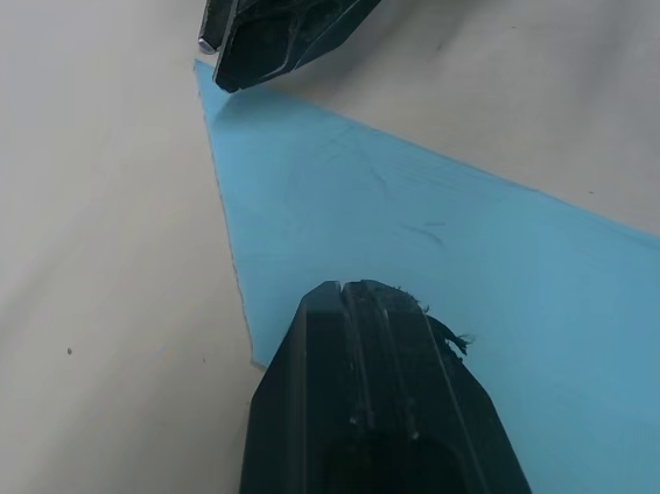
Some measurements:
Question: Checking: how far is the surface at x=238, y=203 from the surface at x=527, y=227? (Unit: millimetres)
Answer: Roughly 68 millimeters

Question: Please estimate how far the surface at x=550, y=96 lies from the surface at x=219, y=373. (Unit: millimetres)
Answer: Roughly 114 millimeters

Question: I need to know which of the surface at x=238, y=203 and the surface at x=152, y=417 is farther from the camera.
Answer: The surface at x=238, y=203

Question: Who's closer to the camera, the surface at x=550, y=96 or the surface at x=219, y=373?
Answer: The surface at x=219, y=373

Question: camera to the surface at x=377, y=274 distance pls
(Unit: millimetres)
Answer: Roughly 100 millimeters

